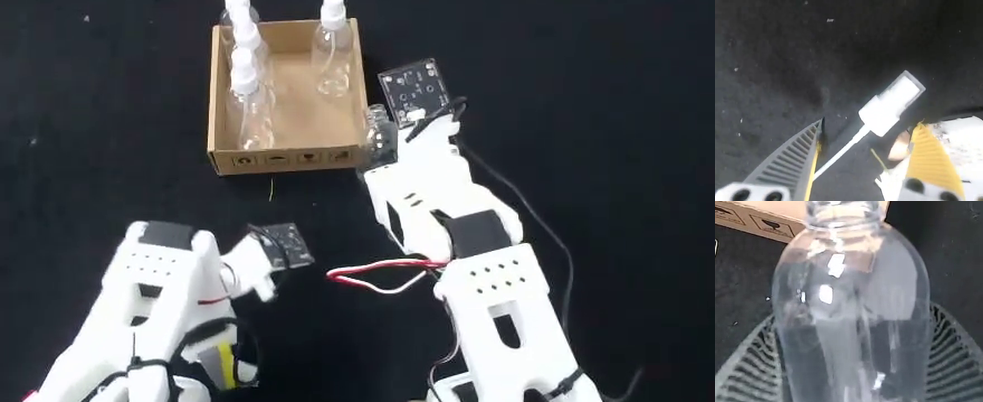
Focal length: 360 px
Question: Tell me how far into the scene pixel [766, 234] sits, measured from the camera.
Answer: Approx. 0.230 meters.

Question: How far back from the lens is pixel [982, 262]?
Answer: Approx. 0.229 meters.

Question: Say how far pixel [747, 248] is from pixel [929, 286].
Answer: Approx. 0.118 meters.

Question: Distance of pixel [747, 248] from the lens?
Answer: Approx. 0.237 meters.

